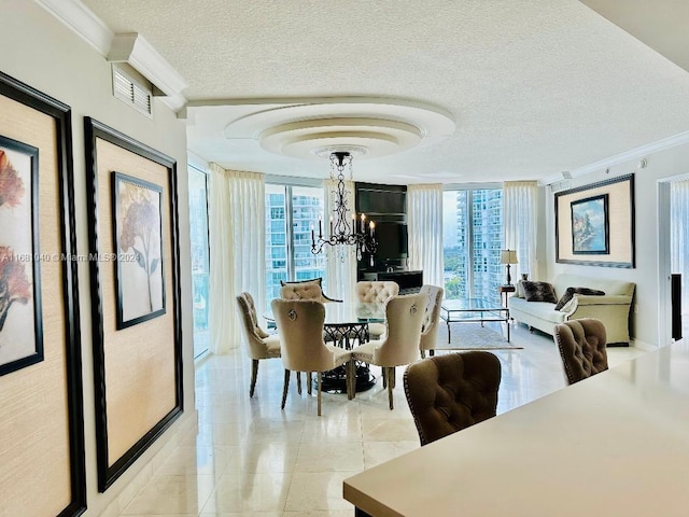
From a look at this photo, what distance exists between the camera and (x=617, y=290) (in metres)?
6.27

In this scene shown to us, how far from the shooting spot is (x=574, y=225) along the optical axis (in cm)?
767

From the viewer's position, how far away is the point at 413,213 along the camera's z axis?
8.86m

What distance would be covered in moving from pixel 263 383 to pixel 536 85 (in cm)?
382

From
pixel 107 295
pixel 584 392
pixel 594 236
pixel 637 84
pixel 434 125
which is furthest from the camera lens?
pixel 594 236

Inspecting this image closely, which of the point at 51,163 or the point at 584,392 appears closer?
the point at 584,392

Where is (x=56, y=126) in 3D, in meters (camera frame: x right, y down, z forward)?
(-1.28, -0.59, 2.02)

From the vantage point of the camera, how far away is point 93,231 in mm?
2279

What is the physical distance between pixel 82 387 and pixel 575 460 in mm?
2100

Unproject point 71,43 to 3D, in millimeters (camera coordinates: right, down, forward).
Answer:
(-1295, -1019, 2164)

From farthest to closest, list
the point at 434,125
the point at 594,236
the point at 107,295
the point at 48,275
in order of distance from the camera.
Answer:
1. the point at 594,236
2. the point at 434,125
3. the point at 107,295
4. the point at 48,275

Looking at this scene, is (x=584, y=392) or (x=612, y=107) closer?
(x=584, y=392)

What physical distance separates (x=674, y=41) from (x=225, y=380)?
4.75 m

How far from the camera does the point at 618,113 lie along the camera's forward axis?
163 inches

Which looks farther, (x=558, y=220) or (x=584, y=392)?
(x=558, y=220)

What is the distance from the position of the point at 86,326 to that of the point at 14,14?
1364 mm

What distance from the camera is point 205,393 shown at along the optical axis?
4.64m

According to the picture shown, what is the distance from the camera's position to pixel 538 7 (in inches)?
87.5

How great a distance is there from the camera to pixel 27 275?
1.82 m

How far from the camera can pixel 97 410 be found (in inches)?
90.1

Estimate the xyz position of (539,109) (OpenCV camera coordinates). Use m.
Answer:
(1.67, -1.28, 3.91)

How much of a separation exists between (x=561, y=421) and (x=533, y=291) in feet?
22.3

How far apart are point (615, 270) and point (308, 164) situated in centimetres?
470
